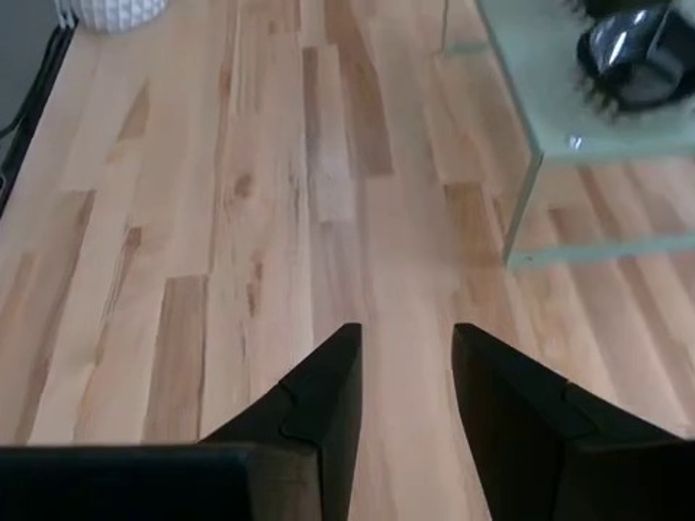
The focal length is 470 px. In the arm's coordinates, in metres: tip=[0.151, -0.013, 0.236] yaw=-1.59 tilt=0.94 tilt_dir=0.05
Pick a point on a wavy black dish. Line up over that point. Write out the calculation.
Wavy black dish: pixel (652, 61)
Going straight down, the gripper lands at: (418, 489)
Offset right in the picture ≈ 0.162 m
Offset up in the picture ≈ 0.226 m
Picture right, in the arm's axes = (cos(yaw), sin(yaw)) = (cos(-1.59), sin(-1.59)) = (-0.019, -1.000)
Picture up, in the arm's axes = (-sin(yaw), cos(yaw)) = (1.000, -0.019)
Move = offset right · picture right + offset up · picture up = 0.162 · (-0.019, -1.000) + 0.226 · (1.000, -0.019) = (0.223, -0.166) m
Goal = tip + move = (0.151, -0.013) + (0.223, -0.166) = (0.374, -0.179) m
Length of the move = √(0.223² + (-0.166)²) = 0.278 m
Already lined up (within 0.02 m)? 0.278 ≥ 0.02, so no
